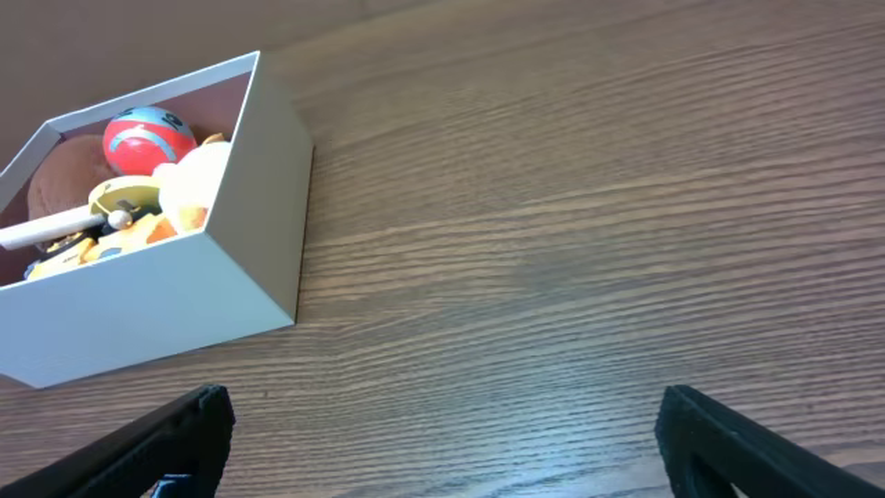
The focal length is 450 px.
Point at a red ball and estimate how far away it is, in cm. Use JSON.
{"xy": [148, 140], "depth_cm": 31.3}
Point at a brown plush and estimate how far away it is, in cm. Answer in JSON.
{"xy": [75, 168], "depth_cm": 31.7}
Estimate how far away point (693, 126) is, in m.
0.299
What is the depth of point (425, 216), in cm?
31.1
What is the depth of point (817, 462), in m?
0.060
